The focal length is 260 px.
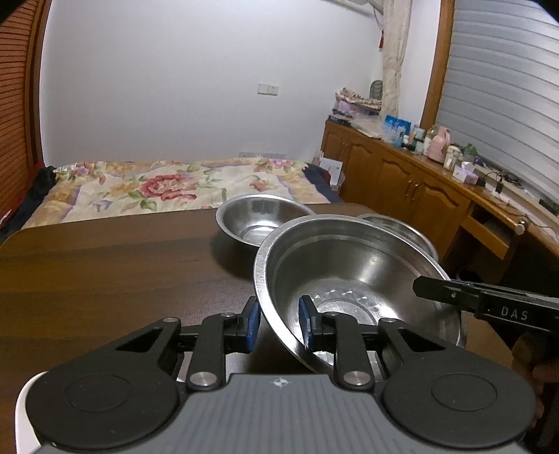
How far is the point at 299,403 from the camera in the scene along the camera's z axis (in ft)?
0.17

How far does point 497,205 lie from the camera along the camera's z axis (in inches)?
36.80

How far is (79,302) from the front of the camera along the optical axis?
20.0 cm

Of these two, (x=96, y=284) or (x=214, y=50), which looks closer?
(x=96, y=284)

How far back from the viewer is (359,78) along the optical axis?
199.0 centimetres

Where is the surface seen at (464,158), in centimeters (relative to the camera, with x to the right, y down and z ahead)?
(110.9, -50.1, 122.7)

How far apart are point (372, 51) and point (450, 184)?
1.68 metres

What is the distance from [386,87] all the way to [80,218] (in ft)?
7.29

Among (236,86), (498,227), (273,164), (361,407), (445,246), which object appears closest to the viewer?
(361,407)

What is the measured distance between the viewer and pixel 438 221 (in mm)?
1201

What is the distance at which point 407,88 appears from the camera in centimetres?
166.3

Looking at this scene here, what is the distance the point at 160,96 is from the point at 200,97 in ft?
1.01

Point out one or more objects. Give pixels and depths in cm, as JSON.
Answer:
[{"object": "large steel bowl", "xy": [353, 279], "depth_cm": 22.8}, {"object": "dark table", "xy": [105, 265], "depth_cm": 25.1}]

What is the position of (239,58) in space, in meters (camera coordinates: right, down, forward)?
(-0.328, -1.402, 1.614)

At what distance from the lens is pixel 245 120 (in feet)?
6.33

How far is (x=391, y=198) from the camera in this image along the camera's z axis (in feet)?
5.04

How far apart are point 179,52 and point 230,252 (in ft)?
6.31

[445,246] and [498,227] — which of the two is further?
[445,246]
